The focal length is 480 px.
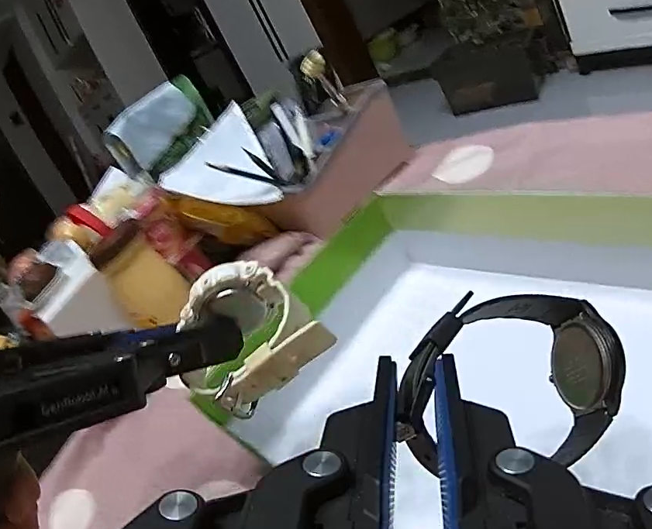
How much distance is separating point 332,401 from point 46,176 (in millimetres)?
5132

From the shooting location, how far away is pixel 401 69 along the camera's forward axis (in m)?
2.777

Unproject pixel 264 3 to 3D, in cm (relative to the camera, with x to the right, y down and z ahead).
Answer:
(-43.1, -155.0, 256.4)

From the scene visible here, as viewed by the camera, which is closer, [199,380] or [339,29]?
[199,380]

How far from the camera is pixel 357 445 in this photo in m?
0.095

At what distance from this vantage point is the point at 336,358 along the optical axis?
34.5 centimetres

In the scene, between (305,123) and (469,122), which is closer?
(305,123)

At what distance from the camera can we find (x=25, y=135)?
4.146 meters

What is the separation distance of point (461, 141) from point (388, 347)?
298 millimetres

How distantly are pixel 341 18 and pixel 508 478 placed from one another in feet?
9.529

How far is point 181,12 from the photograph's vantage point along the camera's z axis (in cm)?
362.1

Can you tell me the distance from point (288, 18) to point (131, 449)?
2688mm

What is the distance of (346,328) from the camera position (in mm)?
351

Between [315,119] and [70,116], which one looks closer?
[315,119]

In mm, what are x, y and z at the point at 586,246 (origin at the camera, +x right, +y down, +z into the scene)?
(154, -10, 254)

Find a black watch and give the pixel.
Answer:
(585, 358)

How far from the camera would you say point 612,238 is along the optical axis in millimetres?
236

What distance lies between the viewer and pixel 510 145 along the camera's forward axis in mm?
458
